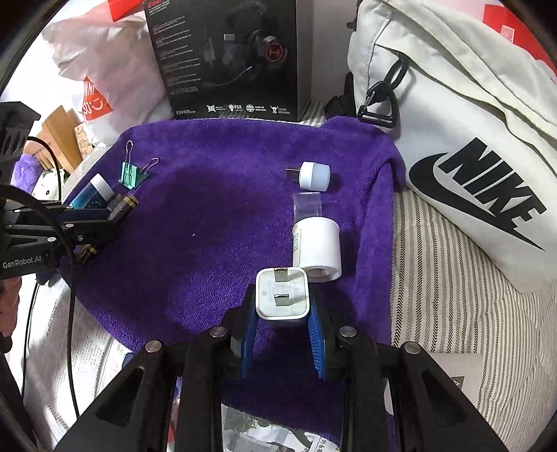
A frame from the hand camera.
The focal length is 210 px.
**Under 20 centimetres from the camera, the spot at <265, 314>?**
yes

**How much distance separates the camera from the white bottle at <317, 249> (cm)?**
11.5 centimetres

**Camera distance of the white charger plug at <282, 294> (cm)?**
10.4 centimetres

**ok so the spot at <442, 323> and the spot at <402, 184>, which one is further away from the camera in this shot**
the spot at <402, 184>

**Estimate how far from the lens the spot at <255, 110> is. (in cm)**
25.0 centimetres

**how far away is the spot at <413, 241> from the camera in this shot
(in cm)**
15.0 centimetres

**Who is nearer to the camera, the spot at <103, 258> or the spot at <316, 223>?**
the spot at <316, 223>

